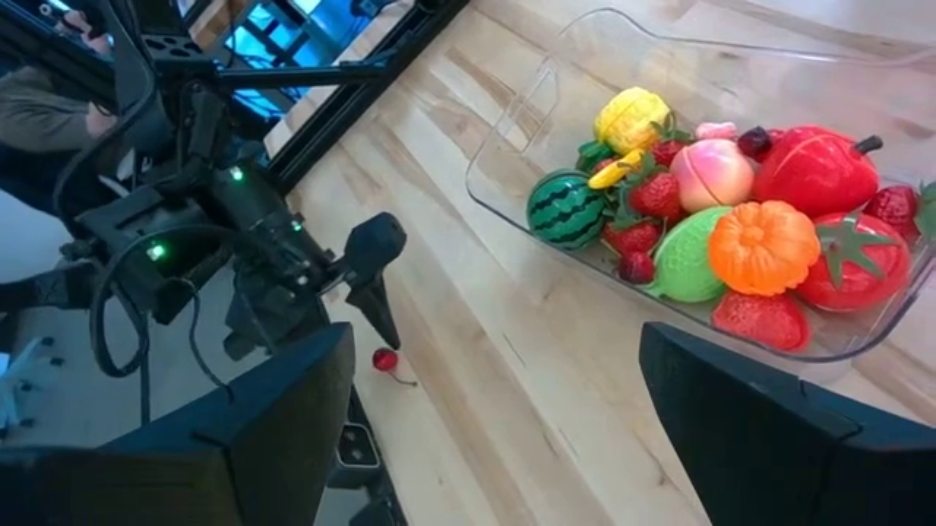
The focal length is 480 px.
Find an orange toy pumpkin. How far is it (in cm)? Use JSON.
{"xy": [765, 249], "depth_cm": 24.4}
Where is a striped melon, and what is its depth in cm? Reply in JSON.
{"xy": [563, 203], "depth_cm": 35.1}
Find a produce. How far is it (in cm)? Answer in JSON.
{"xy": [816, 174], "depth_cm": 27.2}
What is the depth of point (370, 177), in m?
0.60
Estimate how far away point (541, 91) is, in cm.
49.6
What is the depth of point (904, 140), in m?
0.30
